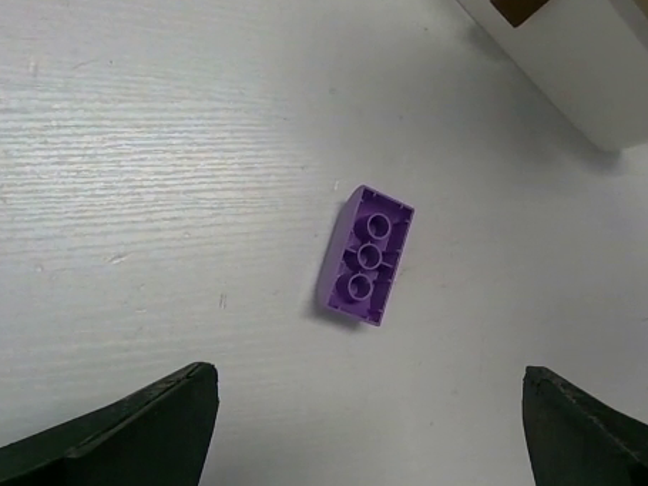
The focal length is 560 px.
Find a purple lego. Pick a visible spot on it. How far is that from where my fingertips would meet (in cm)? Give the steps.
Where the fingertips would meet: at (366, 377), depth ≈ 14.9 cm
Purple lego: at (373, 223), depth ≈ 28.6 cm
Forward = object depth − fingertip depth = 28.6 − 14.9 = 13.7 cm
Right of the fingertips ≈ -0.1 cm
Down from the fingertips ≈ -6.3 cm
Total distance = √(forward² + right² + down²) = √(13.7² + (-0.1)² + (-6.3)²) = 15.1 cm
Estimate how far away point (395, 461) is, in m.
0.313
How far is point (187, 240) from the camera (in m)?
0.258
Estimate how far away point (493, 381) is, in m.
0.342
